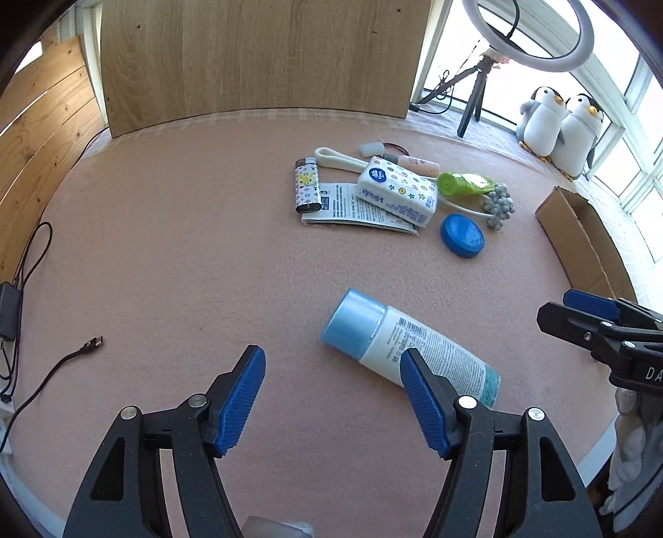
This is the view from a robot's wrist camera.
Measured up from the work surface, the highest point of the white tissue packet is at 3.6 cm.
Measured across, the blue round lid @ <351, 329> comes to 2.9 cm.
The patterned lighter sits 21.6 cm from the camera.
